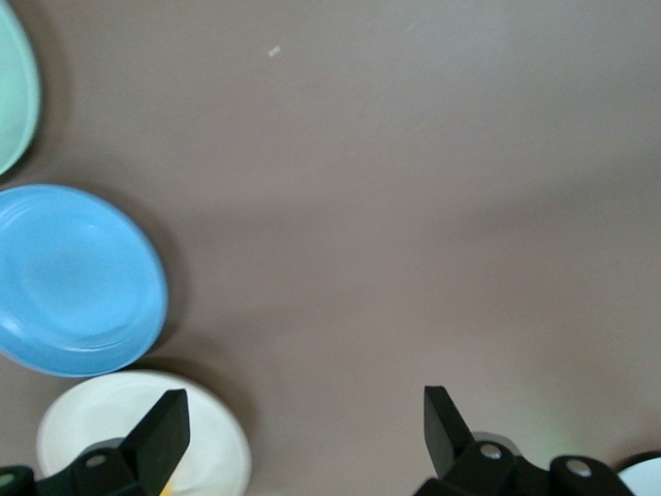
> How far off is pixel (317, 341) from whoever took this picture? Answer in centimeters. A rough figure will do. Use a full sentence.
The range from the camera to pixel (317, 341) is 43 centimeters.
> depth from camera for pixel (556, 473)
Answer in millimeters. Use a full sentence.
Pixel (556, 473) sits 96 millimeters from the camera.
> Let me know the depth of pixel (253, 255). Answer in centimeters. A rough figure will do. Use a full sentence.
The z-distance from the camera to pixel (253, 255) is 40 centimeters.
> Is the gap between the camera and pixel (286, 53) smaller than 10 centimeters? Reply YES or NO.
NO
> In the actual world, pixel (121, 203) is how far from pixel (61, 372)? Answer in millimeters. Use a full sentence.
Between pixel (121, 203) and pixel (61, 372), the distance is 186 millimeters.
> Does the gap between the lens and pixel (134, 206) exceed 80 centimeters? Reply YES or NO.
NO
